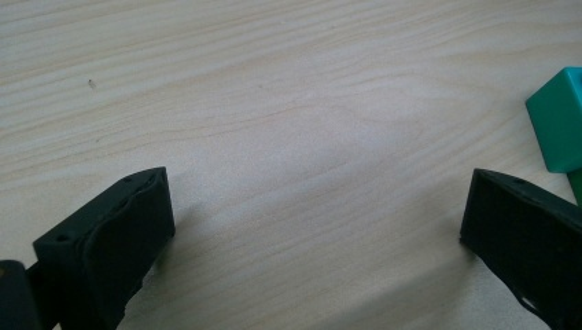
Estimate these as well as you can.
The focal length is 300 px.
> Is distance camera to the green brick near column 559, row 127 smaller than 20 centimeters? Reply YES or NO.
YES
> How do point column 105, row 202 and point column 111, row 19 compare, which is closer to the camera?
point column 105, row 202
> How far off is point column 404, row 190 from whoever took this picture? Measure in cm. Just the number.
10.2
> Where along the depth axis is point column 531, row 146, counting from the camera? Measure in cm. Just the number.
11.0
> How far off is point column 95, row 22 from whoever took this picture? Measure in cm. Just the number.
14.0
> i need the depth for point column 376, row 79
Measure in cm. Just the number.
12.4
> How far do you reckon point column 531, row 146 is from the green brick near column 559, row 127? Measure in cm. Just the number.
1.0
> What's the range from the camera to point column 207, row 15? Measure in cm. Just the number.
14.2
